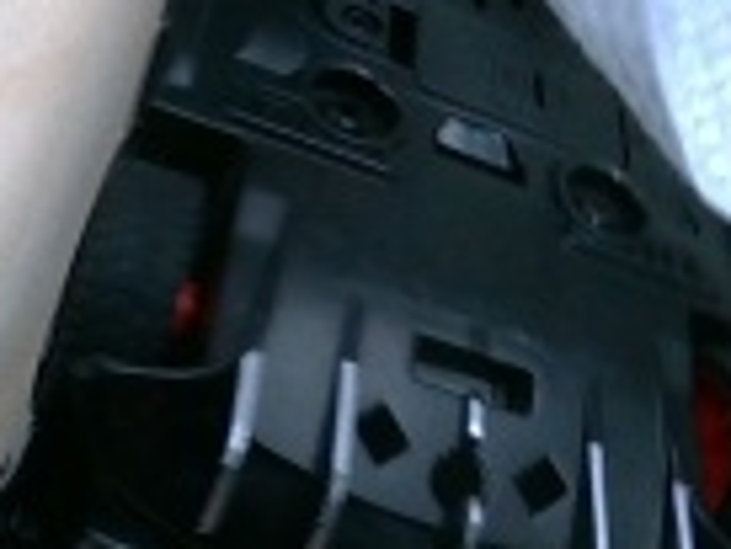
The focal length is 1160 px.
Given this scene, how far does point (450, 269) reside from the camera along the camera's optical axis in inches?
3.47

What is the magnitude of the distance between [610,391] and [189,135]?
0.122 ft

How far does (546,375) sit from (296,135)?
0.087ft

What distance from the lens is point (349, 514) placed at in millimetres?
76

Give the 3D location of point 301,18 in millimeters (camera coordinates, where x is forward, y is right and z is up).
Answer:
(100, -6, 22)

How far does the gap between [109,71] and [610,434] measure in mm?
96

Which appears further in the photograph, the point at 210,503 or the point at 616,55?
the point at 616,55

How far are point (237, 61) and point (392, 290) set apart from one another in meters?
0.02

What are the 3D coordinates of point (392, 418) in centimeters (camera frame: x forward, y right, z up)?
(8.0, 0.2, -1.0)

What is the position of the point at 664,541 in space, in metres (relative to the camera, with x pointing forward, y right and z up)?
(0.083, 0.021, -0.019)

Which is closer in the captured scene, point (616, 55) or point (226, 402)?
point (226, 402)

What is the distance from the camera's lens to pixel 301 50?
9.8 cm

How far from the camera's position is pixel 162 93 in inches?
3.52

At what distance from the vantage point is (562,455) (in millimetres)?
83

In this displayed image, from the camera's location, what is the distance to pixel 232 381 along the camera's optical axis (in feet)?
0.25

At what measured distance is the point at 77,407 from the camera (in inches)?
3.09

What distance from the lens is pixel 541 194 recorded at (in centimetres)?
9.7

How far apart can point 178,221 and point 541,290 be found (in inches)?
1.11

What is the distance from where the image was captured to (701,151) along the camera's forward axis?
0.419ft

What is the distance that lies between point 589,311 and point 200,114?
34mm
